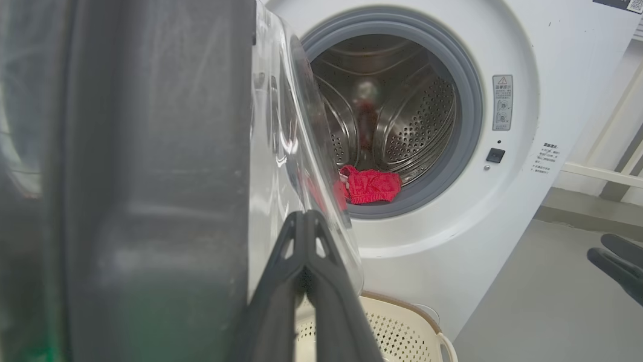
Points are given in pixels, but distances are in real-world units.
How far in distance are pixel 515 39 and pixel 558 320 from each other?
84.9 centimetres

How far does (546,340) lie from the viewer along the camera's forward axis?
2.519 ft

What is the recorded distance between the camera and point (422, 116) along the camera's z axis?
2.689ft

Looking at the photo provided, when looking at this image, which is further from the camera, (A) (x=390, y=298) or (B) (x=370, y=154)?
(B) (x=370, y=154)

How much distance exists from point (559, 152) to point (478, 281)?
0.912 ft

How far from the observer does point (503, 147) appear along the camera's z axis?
19.08 inches

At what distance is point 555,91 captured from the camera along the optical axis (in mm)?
423

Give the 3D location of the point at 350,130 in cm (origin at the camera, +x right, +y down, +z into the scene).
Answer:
(8.7, -15.0, 89.0)

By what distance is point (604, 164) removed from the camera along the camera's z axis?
143.0cm

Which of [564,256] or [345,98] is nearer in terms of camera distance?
[345,98]

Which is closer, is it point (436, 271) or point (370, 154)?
point (436, 271)

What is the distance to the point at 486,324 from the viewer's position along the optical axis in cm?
78.6

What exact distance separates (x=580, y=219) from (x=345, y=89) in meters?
1.32

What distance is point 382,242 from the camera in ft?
1.93

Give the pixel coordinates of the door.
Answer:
(129,172)

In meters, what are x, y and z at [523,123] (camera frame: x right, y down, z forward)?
(0.309, -0.088, 0.461)

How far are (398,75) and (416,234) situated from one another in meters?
0.43

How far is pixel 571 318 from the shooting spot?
0.85 m
